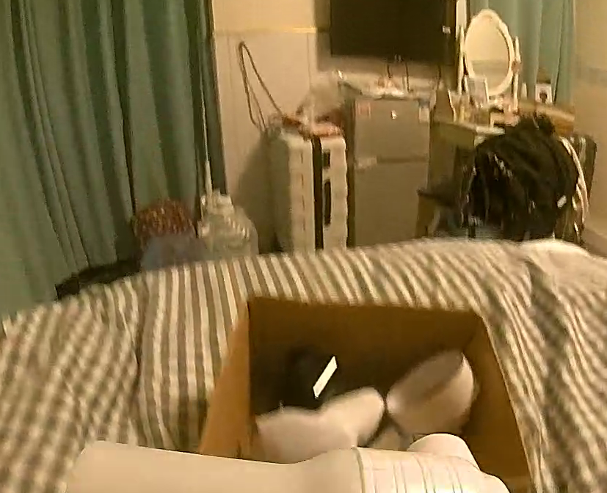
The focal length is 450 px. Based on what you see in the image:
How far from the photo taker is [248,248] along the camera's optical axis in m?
1.793

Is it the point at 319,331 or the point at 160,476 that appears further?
the point at 319,331

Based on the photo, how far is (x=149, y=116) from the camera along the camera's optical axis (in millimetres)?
2204

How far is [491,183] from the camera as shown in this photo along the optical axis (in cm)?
148.1

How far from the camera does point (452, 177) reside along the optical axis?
7.508 ft

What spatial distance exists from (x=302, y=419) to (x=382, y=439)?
0.076 m

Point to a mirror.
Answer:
[486, 48]

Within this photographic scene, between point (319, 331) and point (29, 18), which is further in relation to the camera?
point (29, 18)

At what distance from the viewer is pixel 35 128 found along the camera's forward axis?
1865 mm

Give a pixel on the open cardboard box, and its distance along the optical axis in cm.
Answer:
(223, 403), 29.6 cm

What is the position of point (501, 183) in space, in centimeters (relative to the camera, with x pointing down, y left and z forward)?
(-25.1, -67.8, 146.2)

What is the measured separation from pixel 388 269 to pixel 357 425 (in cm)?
29.7

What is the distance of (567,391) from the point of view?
376 mm

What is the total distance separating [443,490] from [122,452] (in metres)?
0.069

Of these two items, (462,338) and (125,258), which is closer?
(462,338)

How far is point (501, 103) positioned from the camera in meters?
2.365

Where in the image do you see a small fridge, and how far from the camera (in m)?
(387, 178), 2.119 m

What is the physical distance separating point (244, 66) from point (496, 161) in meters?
1.321

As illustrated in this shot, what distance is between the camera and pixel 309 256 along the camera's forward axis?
2.187ft

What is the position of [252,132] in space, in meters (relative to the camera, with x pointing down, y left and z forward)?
(-0.597, 0.254, 2.277)

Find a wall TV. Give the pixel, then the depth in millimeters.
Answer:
[390, 17], 2176 millimeters

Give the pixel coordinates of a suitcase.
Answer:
(308, 192)
